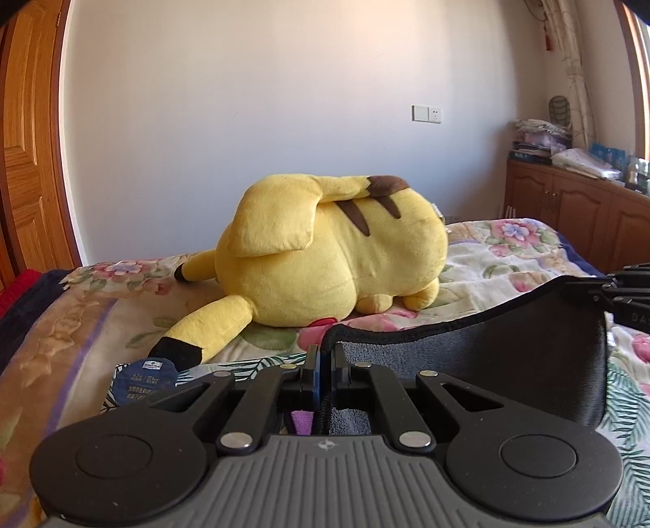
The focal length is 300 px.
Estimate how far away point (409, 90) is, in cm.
125.1
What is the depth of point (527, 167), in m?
1.32
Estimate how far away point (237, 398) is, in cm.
8.5
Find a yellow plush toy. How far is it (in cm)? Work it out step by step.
Pixel: (308, 250)
Endpoints: (268, 176), (305, 326)
Size in pixels = sqrt((305 - 268)^2 + (326 - 176)^2) = 154 px
Real size ≈ 22.3 cm
Distance = focal length * real size / size in pixels = 300 * 22.3 / 154 = 43.4 cm
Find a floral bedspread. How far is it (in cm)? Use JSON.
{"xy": [116, 308], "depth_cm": 44.7}
